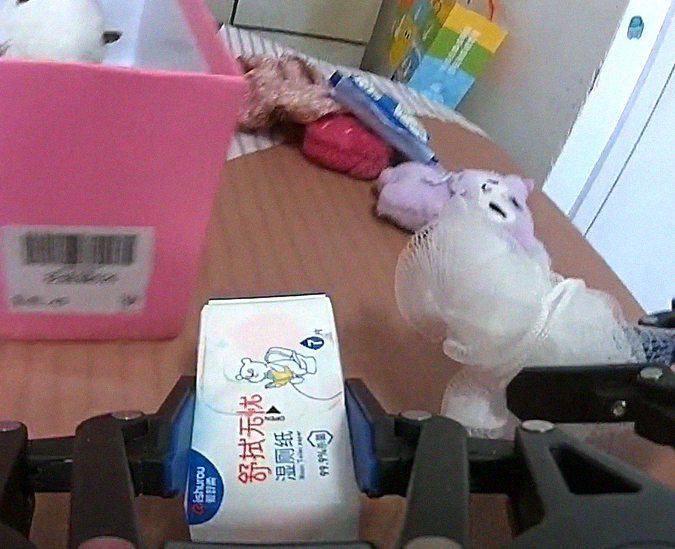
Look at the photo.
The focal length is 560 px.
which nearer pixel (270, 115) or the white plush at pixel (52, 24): white plush at pixel (52, 24)
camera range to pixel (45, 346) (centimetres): 18.6
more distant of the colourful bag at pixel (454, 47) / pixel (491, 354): colourful bag at pixel (454, 47)
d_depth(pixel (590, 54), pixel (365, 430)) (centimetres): 58.0
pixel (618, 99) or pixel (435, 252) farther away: pixel (618, 99)
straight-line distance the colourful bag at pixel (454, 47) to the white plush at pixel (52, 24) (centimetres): 69.7
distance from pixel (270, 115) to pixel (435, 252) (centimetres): 21.6
